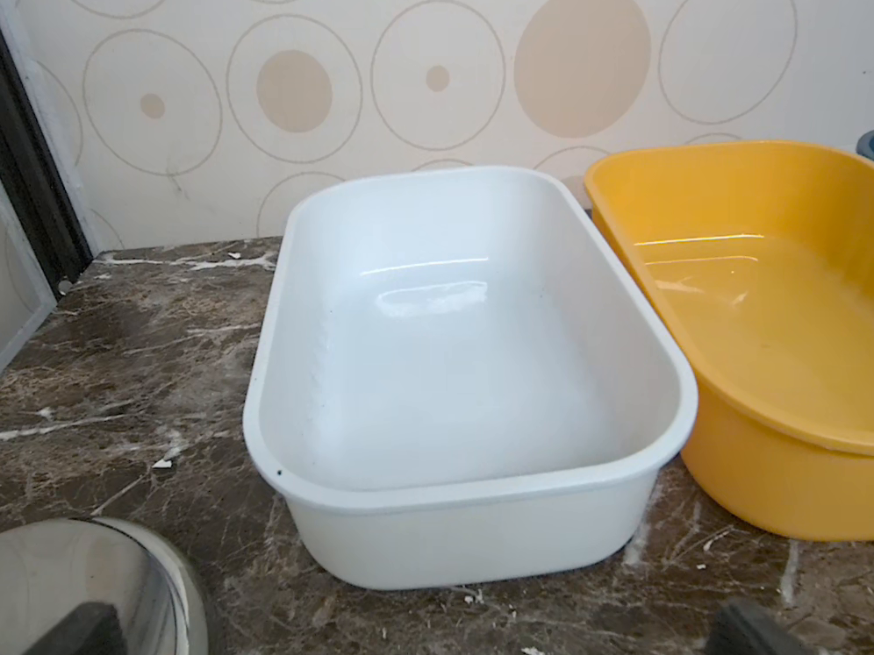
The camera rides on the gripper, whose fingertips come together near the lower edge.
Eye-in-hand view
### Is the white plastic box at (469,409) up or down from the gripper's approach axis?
down

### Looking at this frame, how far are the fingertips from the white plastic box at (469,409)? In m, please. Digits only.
0.21

